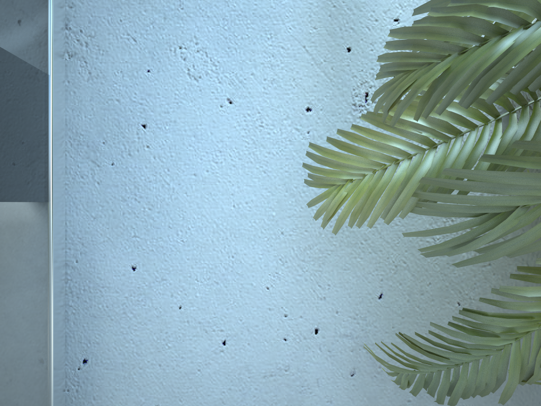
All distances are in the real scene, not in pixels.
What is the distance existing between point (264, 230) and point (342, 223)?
35 centimetres

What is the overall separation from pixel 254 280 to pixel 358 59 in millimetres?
511

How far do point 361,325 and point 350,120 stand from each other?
0.43m

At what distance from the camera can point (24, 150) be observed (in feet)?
2.70

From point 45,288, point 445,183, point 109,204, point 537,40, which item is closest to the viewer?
point 537,40

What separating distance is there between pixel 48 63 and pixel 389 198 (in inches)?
28.3

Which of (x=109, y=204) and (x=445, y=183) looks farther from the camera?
(x=109, y=204)

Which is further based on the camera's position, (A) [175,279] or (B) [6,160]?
(A) [175,279]

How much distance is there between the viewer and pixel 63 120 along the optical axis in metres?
0.96

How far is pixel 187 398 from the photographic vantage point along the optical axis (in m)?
0.98

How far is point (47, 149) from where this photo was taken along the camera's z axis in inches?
35.8

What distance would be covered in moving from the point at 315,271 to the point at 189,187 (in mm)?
315

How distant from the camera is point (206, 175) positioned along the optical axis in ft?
3.21

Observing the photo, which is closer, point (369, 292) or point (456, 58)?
point (456, 58)

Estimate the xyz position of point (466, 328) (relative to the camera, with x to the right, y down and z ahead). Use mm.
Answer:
(250, 160, 597)

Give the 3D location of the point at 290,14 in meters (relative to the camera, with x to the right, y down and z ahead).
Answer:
(0.04, -0.39, 0.98)

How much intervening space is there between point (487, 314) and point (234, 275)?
0.53 m

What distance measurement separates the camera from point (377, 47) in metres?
0.98

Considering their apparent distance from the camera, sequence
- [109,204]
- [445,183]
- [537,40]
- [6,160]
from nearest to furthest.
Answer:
[537,40] < [445,183] < [6,160] < [109,204]

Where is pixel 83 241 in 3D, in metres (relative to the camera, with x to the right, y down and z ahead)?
(-0.39, 0.08, 0.98)

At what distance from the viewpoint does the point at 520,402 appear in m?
0.98

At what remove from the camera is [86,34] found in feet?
3.21

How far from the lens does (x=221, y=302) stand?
0.98 metres
